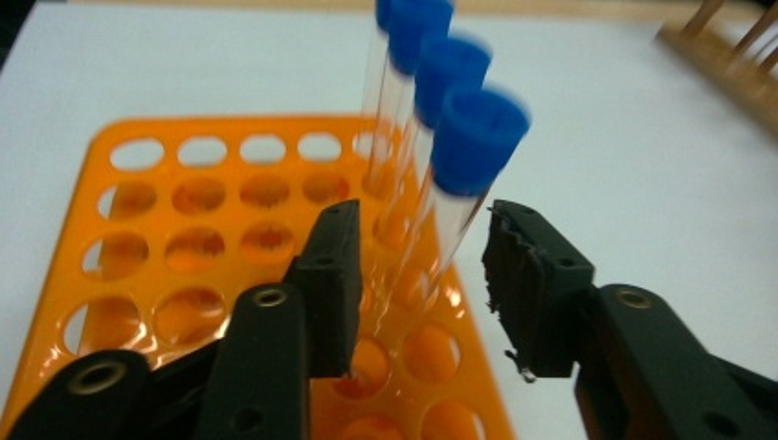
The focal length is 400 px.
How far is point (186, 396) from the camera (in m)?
0.063
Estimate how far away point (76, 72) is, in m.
0.239
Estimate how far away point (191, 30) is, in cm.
28.2
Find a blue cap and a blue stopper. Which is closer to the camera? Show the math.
Blue cap: pixel (481, 127), depth: about 7.5 cm
Blue stopper: pixel (419, 21), depth: about 9.6 cm
Compare the depths: 7.5 < 9.6
Answer: blue cap
